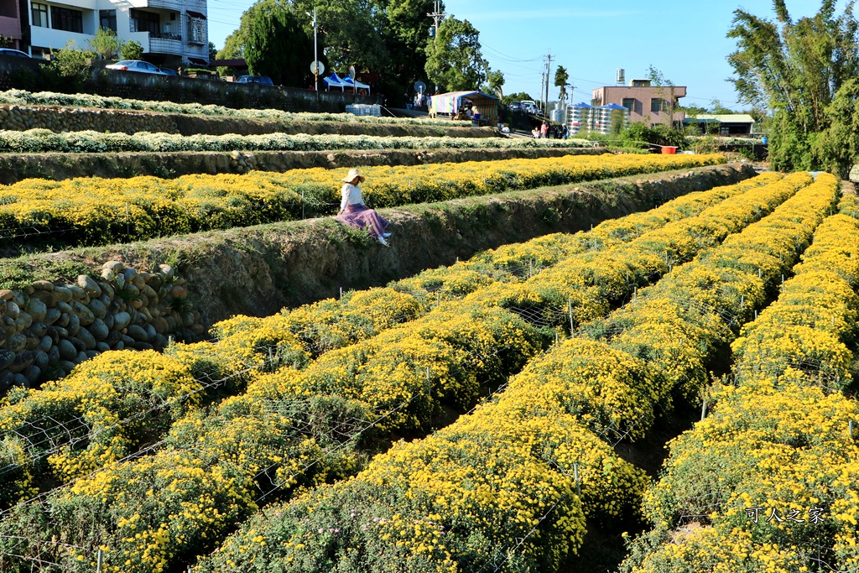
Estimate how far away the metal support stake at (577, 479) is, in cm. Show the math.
Edges: (575, 461), (578, 496)
True span ≈ 31.4 cm
Apparent span = sqrt((578 - 575)^2 + (496 - 461)^2) = 35 px
Focal length ≈ 730 px
Distance from the camera = focal length * true span / apparent span = 730 * 31.4 / 35 = 654.9 cm
